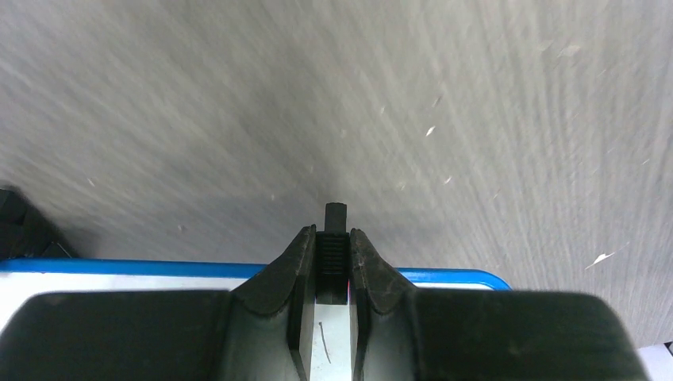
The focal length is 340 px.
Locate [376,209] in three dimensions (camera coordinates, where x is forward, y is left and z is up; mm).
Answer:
(180, -21, -9)

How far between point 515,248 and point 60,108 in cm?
24.9

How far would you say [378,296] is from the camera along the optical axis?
0.074m

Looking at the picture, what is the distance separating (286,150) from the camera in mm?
145

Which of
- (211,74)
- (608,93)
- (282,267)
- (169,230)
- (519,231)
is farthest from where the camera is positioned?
(519,231)

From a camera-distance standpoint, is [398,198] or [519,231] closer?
[398,198]

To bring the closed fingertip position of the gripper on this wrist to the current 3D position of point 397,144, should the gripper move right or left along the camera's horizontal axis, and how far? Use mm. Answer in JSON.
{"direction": "right", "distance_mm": 29}

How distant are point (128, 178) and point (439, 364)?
0.511 feet

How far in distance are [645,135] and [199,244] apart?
22.9 centimetres

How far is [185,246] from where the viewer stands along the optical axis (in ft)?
0.616

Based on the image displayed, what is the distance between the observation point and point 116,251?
185 mm

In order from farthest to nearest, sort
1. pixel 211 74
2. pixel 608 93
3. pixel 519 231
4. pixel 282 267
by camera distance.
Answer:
pixel 519 231, pixel 608 93, pixel 211 74, pixel 282 267

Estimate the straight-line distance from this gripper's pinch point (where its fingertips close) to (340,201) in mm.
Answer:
27

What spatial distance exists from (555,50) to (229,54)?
0.115 m

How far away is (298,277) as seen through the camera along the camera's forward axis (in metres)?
0.088

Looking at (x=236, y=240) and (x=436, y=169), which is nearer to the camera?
(x=436, y=169)

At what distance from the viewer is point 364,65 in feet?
0.397

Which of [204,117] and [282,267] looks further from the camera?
[204,117]

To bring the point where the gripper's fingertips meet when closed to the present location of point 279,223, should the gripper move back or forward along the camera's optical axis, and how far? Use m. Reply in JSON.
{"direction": "forward", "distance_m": 0.032}

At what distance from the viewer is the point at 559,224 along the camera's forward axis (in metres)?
0.209

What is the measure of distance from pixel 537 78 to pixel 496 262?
5.62 inches

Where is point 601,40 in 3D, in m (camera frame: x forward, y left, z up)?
(0.122, -0.095, 0.055)

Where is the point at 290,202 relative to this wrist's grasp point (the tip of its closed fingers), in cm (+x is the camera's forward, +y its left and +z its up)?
(2.0, 2.0, 1.3)

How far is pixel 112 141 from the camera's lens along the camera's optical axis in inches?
5.25

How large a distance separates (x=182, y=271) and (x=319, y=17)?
115mm

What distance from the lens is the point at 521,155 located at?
16.1 cm

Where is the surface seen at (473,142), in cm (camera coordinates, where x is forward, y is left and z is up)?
(15.2, -6.1, 2.2)
